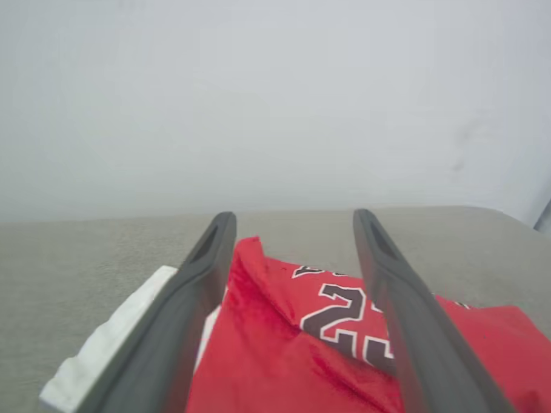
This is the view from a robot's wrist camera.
(1) Tell me how far into the scene the garment at <297, 360> sits, measured from the camera. (Unit: cm) Roughly is fine. Just the number.
Solution: 21
(2) Need the farther of the point at <550, 254> and the point at <208, 344> from the camera.
Solution: point at <550, 254>
(3) depth from camera for the point at <457, 258>
(Unit: cm) Roughly is fine. Just the number.
Solution: 38
